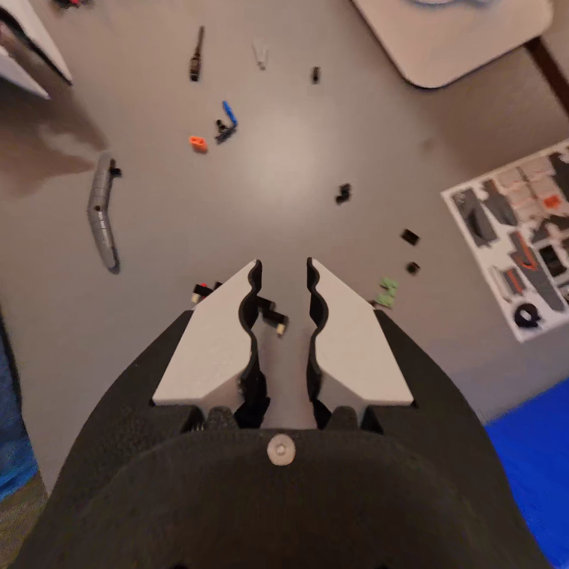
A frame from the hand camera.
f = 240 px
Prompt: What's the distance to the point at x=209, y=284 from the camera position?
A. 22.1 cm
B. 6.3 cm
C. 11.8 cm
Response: A

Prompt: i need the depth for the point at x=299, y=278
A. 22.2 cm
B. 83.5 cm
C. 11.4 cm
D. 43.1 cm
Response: A

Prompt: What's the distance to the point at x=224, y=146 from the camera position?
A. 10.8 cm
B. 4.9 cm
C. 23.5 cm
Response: C

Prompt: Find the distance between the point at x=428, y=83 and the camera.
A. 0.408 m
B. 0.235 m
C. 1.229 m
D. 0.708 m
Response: B

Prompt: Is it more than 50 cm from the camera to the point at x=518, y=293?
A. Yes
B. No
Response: B

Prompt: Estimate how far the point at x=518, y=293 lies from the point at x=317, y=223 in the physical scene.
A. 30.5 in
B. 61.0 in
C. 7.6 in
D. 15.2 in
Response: C

